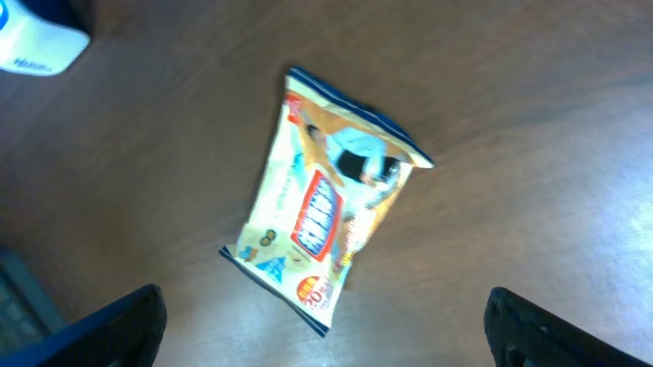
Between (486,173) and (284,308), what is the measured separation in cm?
26.7

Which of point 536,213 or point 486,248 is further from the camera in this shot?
point 486,248

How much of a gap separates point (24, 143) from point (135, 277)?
0.248m

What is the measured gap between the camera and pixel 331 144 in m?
0.274

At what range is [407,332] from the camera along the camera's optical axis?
1.116 ft

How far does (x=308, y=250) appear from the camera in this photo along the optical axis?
319mm

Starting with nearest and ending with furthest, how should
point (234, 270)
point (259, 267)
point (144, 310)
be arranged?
point (144, 310) < point (259, 267) < point (234, 270)

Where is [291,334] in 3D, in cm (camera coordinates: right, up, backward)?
(-3.9, -18.5, -40.0)

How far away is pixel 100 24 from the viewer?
1.163 ft

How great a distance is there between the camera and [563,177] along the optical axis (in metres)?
0.246

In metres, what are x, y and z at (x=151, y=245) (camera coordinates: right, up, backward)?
(-0.229, -0.084, -0.439)

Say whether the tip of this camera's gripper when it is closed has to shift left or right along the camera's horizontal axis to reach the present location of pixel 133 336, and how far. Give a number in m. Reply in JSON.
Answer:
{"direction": "left", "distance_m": 0.046}

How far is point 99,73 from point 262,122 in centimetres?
21.7

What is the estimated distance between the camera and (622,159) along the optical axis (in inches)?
9.05

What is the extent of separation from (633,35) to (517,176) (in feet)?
0.363

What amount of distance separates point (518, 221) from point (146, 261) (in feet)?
1.481

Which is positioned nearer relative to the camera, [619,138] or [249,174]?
[619,138]

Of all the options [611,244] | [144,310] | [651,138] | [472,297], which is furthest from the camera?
[472,297]

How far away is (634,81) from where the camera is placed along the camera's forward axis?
8.45 inches

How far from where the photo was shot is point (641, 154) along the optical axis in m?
0.226

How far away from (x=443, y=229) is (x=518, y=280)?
0.076m

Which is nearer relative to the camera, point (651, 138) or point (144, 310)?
point (144, 310)

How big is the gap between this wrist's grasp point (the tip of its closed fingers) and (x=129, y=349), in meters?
0.050

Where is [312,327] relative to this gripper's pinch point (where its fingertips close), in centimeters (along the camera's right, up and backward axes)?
(-1.2, -13.4, -28.9)

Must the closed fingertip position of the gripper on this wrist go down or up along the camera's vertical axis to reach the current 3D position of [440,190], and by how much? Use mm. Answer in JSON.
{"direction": "up", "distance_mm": 28}

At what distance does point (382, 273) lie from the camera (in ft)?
1.077

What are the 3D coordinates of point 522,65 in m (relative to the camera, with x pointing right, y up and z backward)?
(0.142, 0.083, -0.233)
